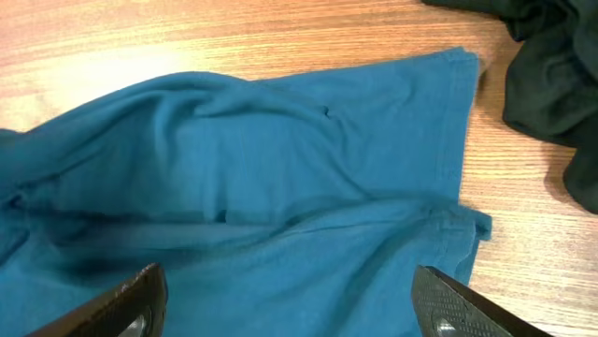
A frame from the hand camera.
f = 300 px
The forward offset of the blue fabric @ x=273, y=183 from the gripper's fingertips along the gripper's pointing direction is 18.9 cm.
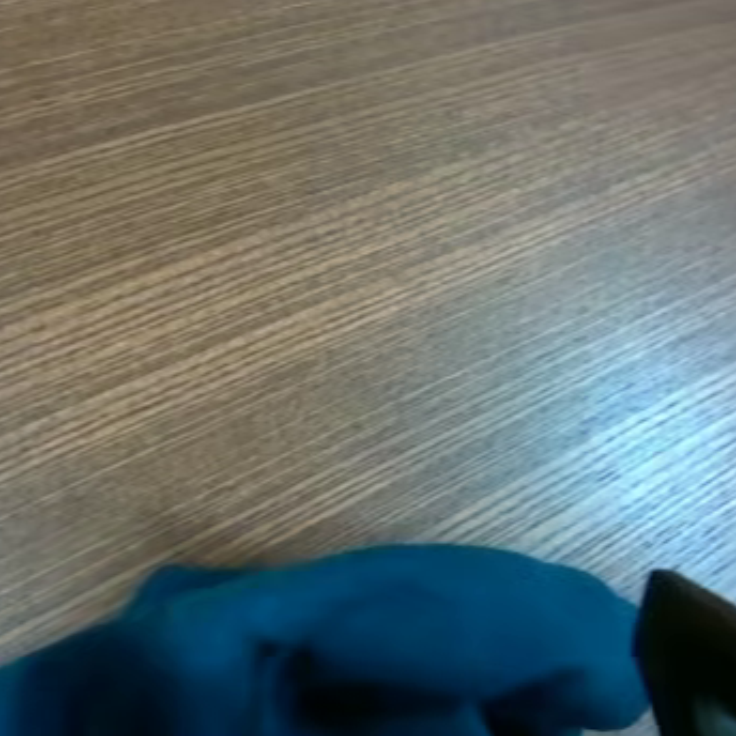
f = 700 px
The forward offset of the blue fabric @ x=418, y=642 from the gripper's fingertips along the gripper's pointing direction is 3.0 cm.
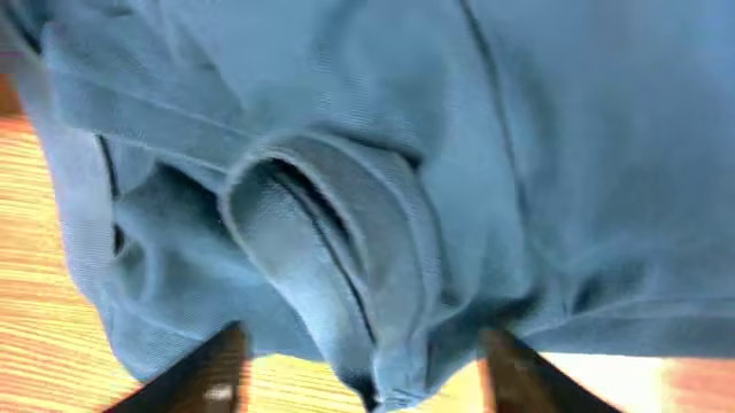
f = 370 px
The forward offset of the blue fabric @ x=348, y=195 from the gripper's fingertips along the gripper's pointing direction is 5.9 cm.
